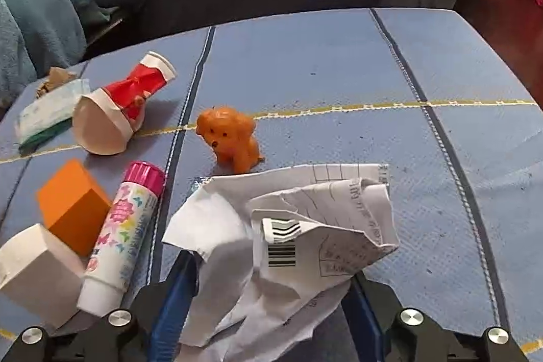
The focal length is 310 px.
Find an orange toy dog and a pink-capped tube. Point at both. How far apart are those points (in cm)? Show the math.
Orange toy dog: at (230, 137), depth ~ 15.6 cm
Pink-capped tube: at (126, 234), depth ~ 14.3 cm
Difference in the image plane ~ 7.1 cm
Depth difference = 15.6 - 14.3 = 1.3 cm
Total distance = sqrt(difference in the image plane**2 + depth difference**2) = sqrt(7.1**2 + 1.3**2) = 7.2 cm
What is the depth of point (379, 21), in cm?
25.7
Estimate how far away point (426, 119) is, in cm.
17.6
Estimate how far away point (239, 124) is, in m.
0.154
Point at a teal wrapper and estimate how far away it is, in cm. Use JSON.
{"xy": [49, 117], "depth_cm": 24.0}
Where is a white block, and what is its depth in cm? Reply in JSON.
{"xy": [34, 270], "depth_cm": 10.8}
